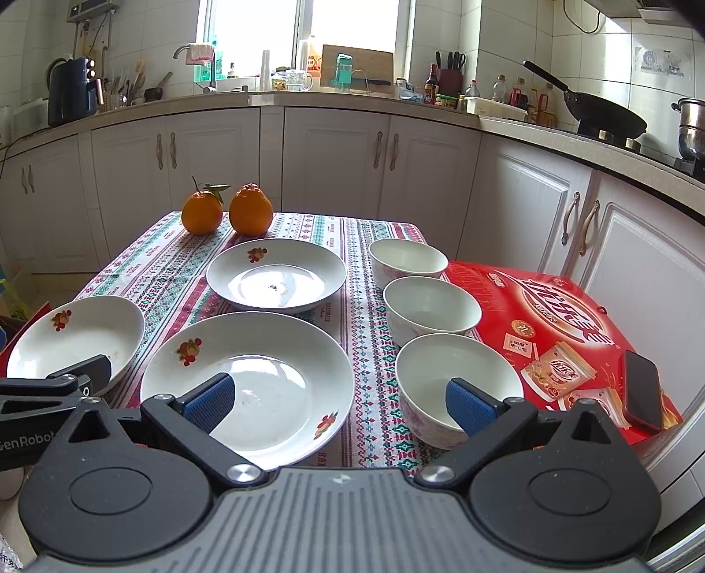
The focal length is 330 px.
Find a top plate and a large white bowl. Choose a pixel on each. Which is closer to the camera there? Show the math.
Top plate: pixel (280, 275), depth ≈ 45.7 cm
Large white bowl: pixel (292, 374), depth ≈ 30.1 cm
Compare the depths: 30.1 < 45.7
Closer to the camera: large white bowl
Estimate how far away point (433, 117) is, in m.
1.023
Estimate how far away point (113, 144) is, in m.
0.965
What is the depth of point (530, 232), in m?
0.844
